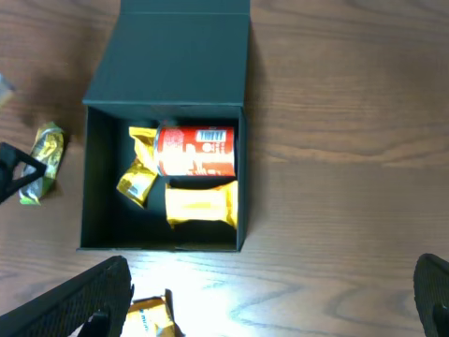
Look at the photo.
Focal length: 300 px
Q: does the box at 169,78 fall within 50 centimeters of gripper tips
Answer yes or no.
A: yes
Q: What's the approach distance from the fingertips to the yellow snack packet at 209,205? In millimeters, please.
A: Approx. 279 millimeters.
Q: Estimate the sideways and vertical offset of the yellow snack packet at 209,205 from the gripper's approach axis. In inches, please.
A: Move the gripper 3.2 inches to the left and 5.7 inches down.
